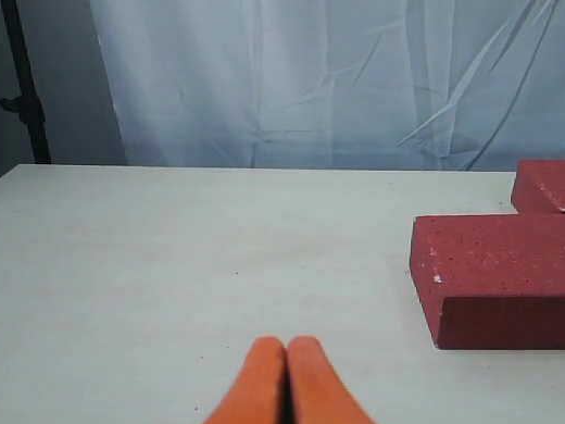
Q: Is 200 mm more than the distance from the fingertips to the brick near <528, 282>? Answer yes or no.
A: No.
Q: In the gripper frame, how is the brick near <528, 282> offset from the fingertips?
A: Right 173 mm; down 91 mm; forward 244 mm.
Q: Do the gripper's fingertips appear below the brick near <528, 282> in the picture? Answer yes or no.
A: Yes.
